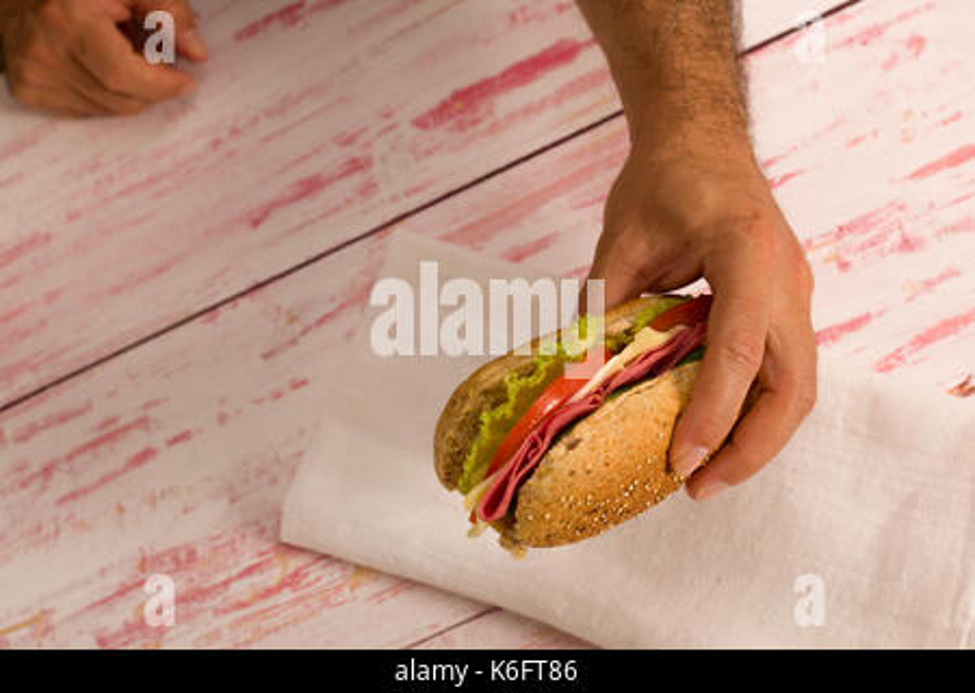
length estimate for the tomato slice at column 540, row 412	6.6 centimetres
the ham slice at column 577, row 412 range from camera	51.7 centimetres
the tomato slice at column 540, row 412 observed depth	51.9 centimetres
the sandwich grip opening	7.8 centimetres
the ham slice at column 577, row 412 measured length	11.0 centimetres
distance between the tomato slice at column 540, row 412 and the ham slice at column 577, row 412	1.4 centimetres
